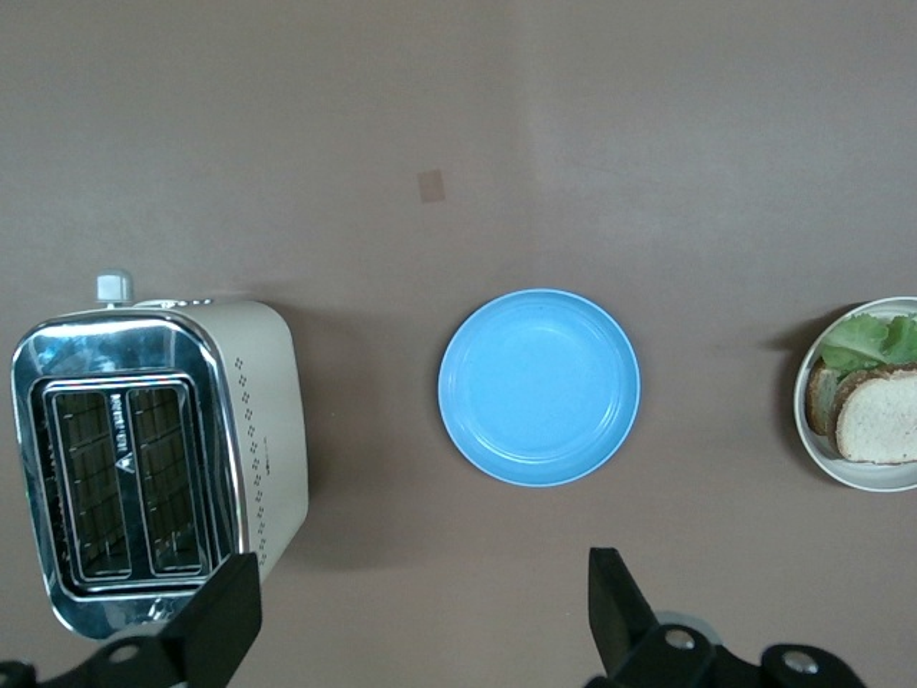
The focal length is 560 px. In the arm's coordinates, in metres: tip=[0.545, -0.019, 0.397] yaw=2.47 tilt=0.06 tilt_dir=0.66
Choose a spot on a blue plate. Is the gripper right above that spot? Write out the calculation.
Blue plate: pixel (539, 373)
Going straight down, the gripper lands at: (458, 355)
Offset right in the picture ≈ 0.082 m
Offset up in the picture ≈ -0.021 m
Picture right, in the arm's axes = (cos(yaw), sin(yaw)) = (cos(2.47), sin(2.47)) = (-0.783, 0.622)
Picture up, in the arm's axes = (-sin(yaw), cos(yaw)) = (-0.622, -0.783)
Move = offset right × picture right + offset up × picture up = 0.082 × (-0.783, 0.622) + (-0.021) × (-0.622, -0.783) = (-0.051, 0.067) m
Target = tip + move = (0.545, -0.019) + (-0.051, 0.067) = (0.494, 0.048) m
Length of the move = √((-0.051)² + 0.067²) = 0.084 m
Lined up (within 0.02 m)? 0.084 ≥ 0.02, so no
